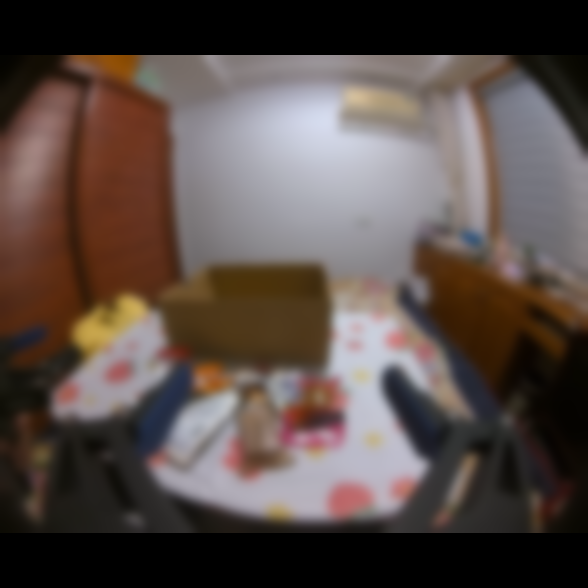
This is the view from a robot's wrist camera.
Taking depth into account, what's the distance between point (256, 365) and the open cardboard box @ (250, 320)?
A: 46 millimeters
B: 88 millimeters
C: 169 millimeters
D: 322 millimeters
B: 88 millimeters
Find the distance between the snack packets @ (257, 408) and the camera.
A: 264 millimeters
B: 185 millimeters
A: 264 millimeters
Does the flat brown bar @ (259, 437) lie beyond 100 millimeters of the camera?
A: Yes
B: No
A: Yes
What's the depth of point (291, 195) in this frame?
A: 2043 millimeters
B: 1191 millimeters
A: 2043 millimeters
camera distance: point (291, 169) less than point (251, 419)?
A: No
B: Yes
A: No
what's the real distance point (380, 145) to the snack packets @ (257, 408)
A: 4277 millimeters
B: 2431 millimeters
B: 2431 millimeters
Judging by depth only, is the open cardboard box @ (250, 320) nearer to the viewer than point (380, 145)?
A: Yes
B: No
A: Yes
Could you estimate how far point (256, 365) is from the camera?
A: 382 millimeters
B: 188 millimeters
A: 382 millimeters
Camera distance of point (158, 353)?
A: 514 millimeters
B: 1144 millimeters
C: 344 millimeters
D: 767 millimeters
C: 344 millimeters
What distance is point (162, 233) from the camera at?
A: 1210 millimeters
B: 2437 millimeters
A: 1210 millimeters
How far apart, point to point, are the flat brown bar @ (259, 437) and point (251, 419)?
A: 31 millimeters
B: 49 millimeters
A: 31 millimeters
